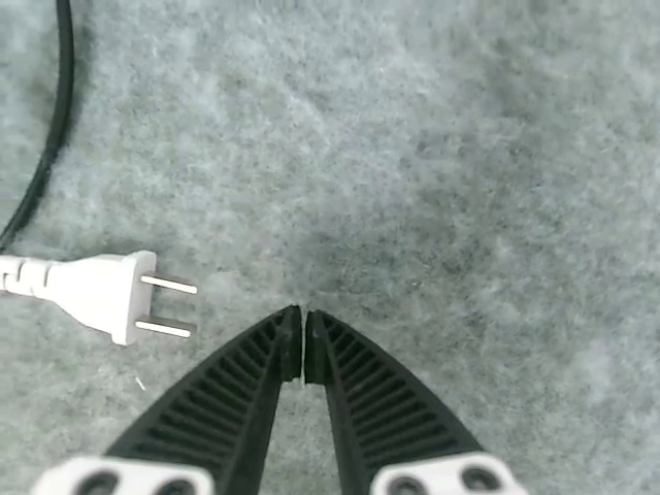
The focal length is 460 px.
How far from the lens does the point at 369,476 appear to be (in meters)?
0.077

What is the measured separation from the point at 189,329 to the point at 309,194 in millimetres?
52

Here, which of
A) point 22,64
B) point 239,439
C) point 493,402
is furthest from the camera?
point 493,402

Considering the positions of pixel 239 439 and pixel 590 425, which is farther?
pixel 590 425

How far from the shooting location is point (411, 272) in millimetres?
139

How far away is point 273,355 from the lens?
0.108 metres

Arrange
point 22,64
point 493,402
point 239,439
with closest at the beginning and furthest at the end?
point 239,439 < point 22,64 < point 493,402

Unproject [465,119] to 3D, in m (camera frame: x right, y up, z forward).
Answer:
(0.037, 0.038, 0.136)

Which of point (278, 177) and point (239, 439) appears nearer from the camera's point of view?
point (239, 439)

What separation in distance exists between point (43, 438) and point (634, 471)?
0.603 ft

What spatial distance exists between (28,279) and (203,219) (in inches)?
1.98

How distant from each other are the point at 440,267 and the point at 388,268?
1.6cm

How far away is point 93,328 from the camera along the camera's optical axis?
0.127m

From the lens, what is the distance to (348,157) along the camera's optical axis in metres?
0.134

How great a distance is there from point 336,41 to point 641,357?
0.444ft

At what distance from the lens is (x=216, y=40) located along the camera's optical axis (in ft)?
0.421

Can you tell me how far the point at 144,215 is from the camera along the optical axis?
0.131 metres

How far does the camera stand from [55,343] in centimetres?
13.2

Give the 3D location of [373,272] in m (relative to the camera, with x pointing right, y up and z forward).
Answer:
(0.010, -0.007, 0.138)

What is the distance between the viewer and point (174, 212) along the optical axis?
13.1 cm

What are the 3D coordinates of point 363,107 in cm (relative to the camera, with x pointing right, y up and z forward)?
(0.7, 4.0, 13.3)

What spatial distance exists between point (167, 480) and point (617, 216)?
0.140m

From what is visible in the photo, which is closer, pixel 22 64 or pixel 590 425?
pixel 22 64
